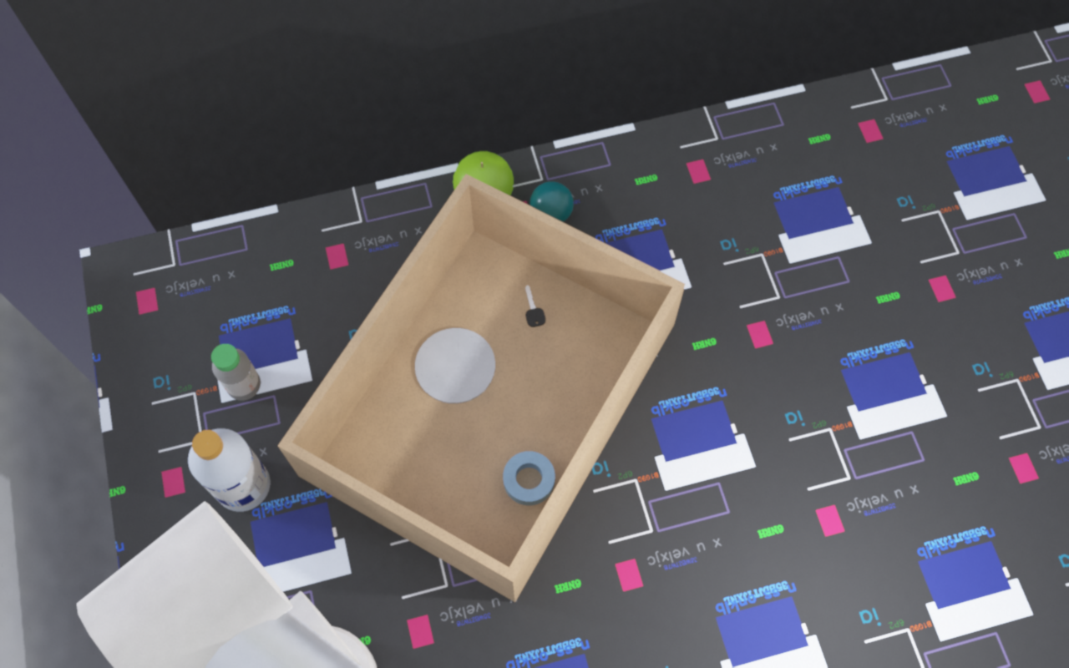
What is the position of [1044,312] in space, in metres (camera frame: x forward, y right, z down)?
(1.438, 0.649, -0.027)

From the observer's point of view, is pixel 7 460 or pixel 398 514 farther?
pixel 7 460

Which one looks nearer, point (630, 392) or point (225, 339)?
point (630, 392)

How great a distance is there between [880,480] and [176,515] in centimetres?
83.8

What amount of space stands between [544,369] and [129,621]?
0.767 meters

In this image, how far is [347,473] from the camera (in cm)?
135.3

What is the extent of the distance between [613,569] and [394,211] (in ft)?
1.799

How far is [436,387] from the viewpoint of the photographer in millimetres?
1392

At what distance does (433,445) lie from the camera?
4.484ft

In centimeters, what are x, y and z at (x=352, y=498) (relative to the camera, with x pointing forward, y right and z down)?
(128.2, -20.6, 18.7)

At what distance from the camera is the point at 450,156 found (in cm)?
206.5

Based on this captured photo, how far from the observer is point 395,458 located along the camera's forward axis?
1360 millimetres

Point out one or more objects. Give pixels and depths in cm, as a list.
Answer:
- ball [553,200]: 144.1 cm

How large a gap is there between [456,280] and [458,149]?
2.148 feet

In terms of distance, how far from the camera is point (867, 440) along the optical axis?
137.1cm

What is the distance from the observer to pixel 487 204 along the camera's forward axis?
1.394 m

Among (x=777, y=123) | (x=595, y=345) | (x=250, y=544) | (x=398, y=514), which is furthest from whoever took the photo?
(x=777, y=123)

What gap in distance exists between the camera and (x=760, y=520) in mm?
1333
